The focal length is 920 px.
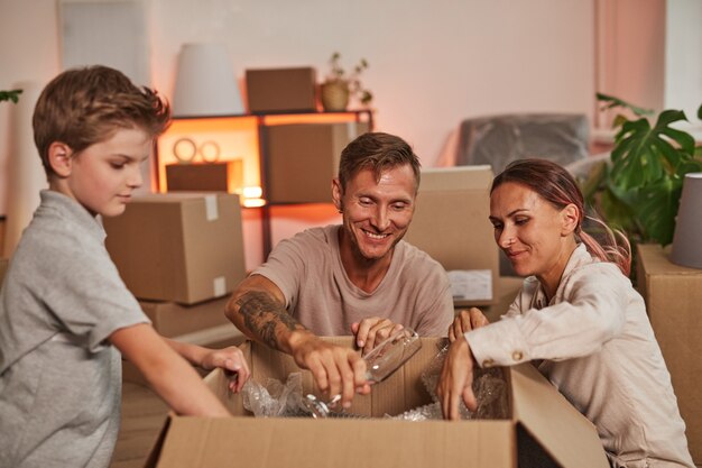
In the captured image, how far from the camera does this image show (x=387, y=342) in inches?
58.1

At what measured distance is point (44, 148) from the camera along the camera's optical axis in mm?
1218

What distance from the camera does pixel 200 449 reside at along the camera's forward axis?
1017 mm

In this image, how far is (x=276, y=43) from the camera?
521cm

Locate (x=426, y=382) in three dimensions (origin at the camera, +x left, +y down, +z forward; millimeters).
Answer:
(-122, 238, 1480)

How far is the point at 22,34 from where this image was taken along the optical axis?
16.9 feet

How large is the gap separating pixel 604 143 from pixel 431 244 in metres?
2.37

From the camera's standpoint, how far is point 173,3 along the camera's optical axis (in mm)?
5188

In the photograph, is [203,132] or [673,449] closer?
[673,449]

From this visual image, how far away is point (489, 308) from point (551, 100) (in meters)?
2.44

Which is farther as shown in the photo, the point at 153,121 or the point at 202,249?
the point at 202,249

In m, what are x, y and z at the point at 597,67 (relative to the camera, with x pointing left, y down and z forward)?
(-1.34, -0.90, 5.01)

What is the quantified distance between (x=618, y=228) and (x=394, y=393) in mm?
858

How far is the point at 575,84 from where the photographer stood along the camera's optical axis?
5.05 metres

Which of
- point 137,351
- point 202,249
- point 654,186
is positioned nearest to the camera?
point 137,351

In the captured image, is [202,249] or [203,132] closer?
[202,249]

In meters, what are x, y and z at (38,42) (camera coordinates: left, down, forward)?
(1.75, -1.08, 5.17)

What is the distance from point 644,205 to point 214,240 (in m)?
1.63

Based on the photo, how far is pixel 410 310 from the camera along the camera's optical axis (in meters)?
2.02

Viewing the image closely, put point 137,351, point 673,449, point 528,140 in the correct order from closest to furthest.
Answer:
1. point 137,351
2. point 673,449
3. point 528,140

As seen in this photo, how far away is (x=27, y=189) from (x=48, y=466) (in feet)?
12.5

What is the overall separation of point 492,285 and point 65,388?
1.88 metres

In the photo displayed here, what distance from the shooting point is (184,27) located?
205 inches
